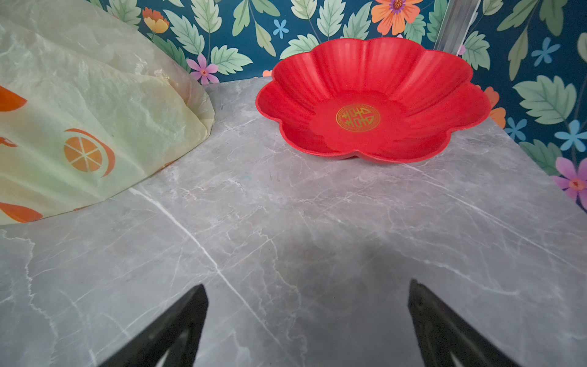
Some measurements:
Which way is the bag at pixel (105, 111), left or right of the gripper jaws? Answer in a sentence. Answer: Relative to the end effector, the bag at pixel (105, 111) falls on the left.
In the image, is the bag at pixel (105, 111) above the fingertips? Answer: Yes.
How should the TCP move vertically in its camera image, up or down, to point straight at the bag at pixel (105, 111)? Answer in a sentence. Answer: Pointing the TCP at the bag at pixel (105, 111) means moving it in the image up.
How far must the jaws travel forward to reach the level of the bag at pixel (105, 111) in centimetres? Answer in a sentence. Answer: Looking down the gripper's axis, the fingertips are behind the bag at pixel (105, 111) by 14 centimeters.
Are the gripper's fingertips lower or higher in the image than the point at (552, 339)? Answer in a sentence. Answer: The gripper's fingertips are higher in the image.
